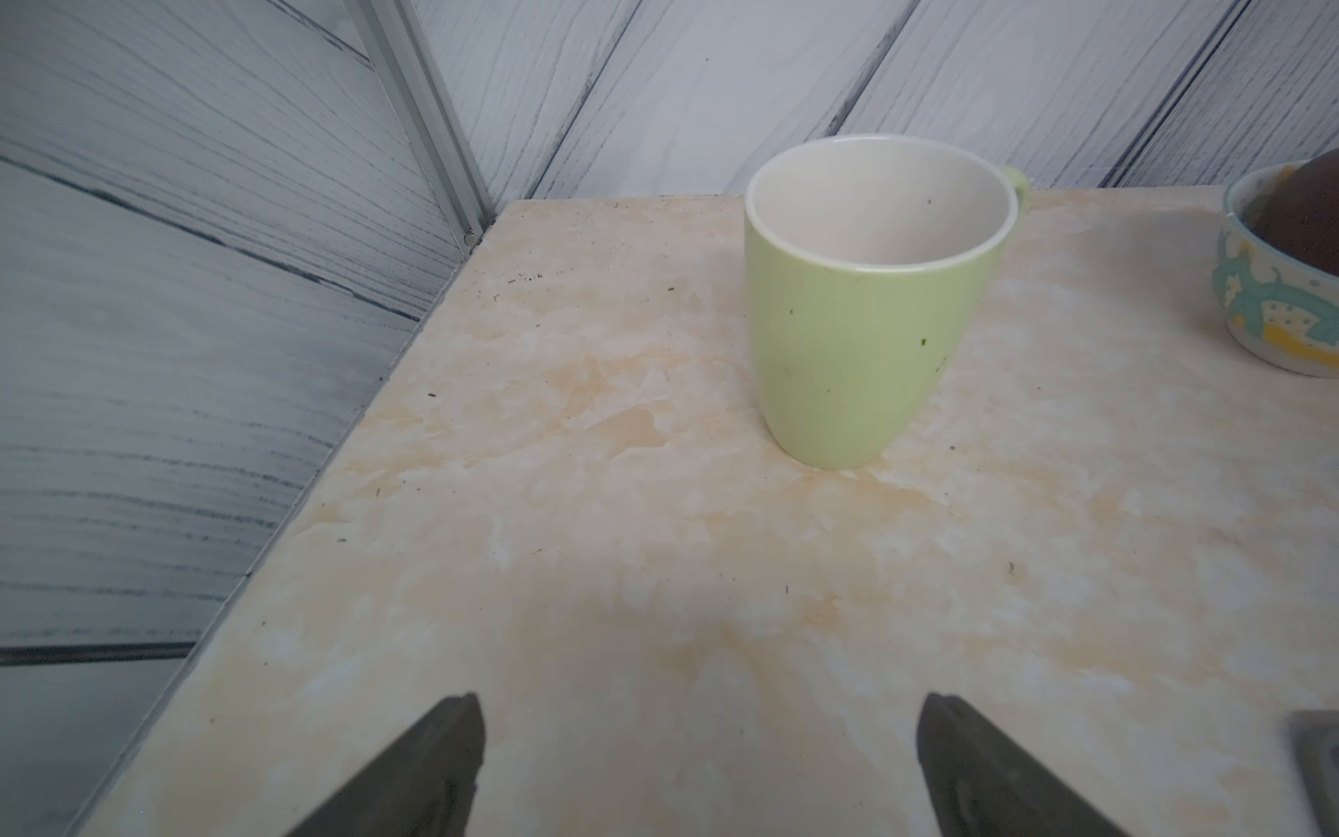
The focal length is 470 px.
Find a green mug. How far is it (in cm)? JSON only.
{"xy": [863, 327], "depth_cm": 13.8}
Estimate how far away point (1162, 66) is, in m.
0.299
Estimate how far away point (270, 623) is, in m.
0.187
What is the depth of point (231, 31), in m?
0.249
